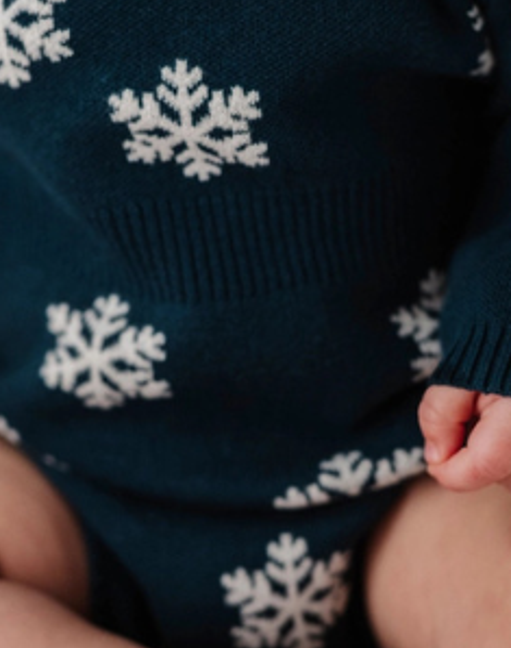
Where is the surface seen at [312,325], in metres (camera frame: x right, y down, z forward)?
(0.03, 0.00, 0.89)

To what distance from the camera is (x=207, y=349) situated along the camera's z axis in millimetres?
898

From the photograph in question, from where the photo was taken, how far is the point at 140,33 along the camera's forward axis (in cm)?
84

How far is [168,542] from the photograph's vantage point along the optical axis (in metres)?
0.93

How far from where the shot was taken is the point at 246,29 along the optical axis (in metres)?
0.84

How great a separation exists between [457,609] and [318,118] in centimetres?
24

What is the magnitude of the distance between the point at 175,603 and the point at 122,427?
9 cm

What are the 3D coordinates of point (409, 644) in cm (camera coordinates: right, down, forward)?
(8, 16, 91)

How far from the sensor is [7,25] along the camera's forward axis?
86 cm

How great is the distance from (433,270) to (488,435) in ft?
0.53

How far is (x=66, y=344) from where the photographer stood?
932 mm

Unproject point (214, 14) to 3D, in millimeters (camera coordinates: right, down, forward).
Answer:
(-19, -144, 836)

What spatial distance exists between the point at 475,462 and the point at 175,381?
0.19 metres

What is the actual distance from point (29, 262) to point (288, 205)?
0.53 feet

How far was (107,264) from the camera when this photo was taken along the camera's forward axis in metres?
0.92

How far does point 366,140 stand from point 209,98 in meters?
0.08

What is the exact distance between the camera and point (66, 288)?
939mm

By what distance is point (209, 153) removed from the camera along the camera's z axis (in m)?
0.86
